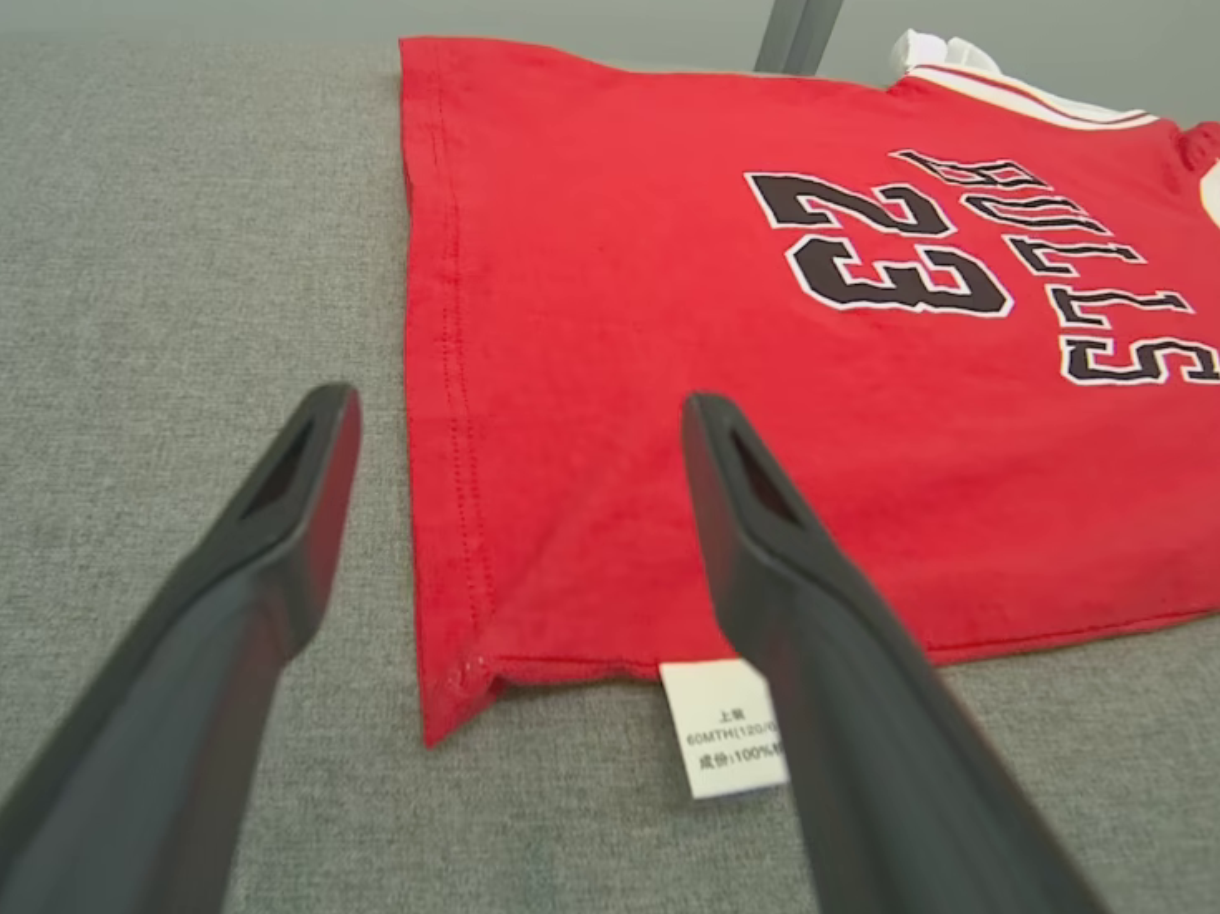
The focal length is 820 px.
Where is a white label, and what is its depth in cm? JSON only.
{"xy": [722, 727], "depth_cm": 17.1}
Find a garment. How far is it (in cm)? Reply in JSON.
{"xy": [847, 350], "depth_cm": 26.4}
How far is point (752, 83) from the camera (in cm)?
41.2
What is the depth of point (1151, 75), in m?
0.802
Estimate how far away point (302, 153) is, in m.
0.323
